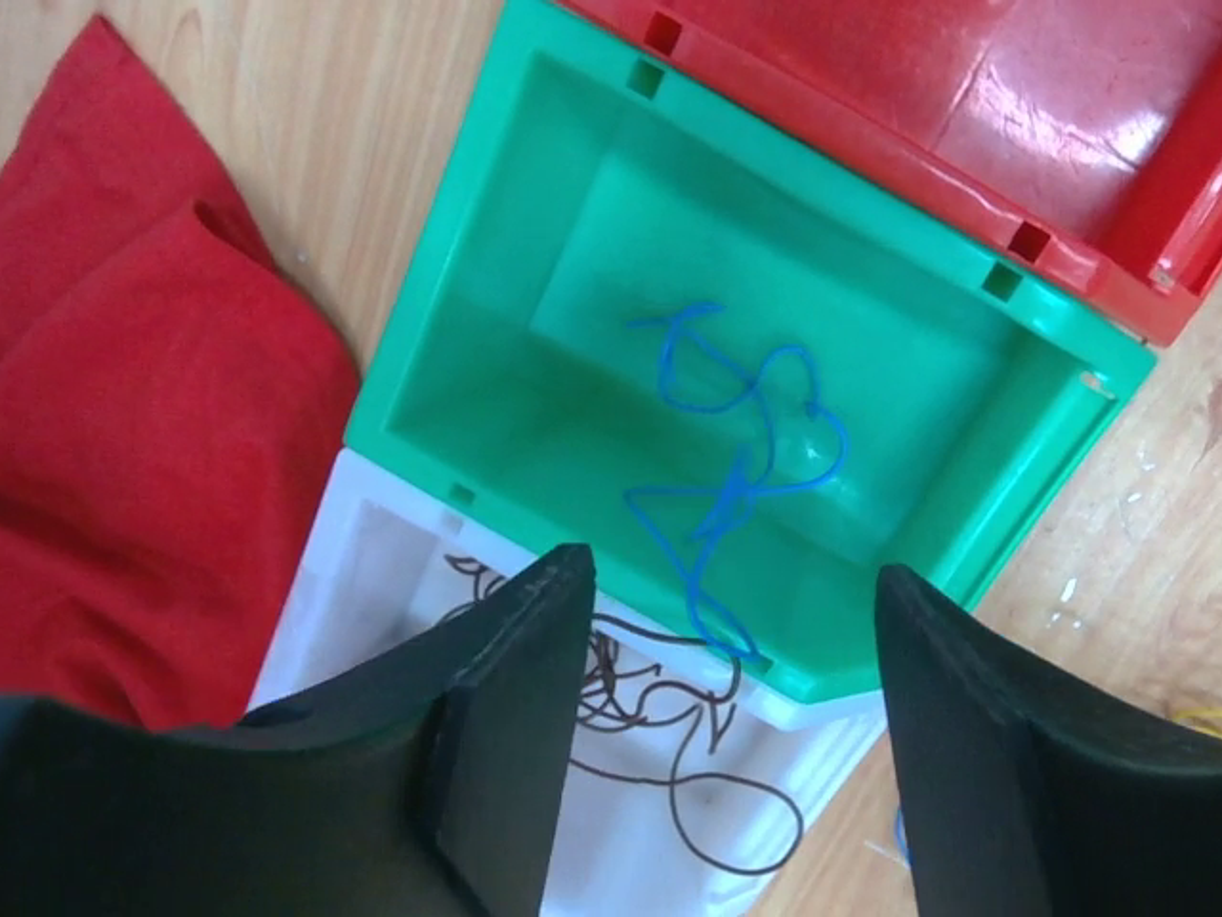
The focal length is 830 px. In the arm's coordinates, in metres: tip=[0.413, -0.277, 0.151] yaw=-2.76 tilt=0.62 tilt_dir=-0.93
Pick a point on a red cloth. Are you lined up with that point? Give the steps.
Red cloth: pixel (134, 373)
Spot straight below the gripper: (808, 417)
Offset right in the picture: about -0.222 m
Offset up in the picture: about 0.010 m
Picture right, in the arm's axes = (cos(yaw), sin(yaw)) = (cos(-2.76), sin(-2.76)) = (-0.928, -0.372)
Picture up, in the arm's axes = (-sin(yaw), cos(yaw)) = (0.372, -0.928)
Move = offset right * picture right + offset up * picture up = -0.222 * (-0.928, -0.372) + 0.010 * (0.372, -0.928) = (0.210, 0.073) m
Goal = tip + move = (0.413, -0.277) + (0.210, 0.073) = (0.623, -0.204) m
Distance to move = sqrt(0.210^2 + 0.073^2) = 0.222 m
Lined up (within 0.02 m)? 0.222 >= 0.02, so no
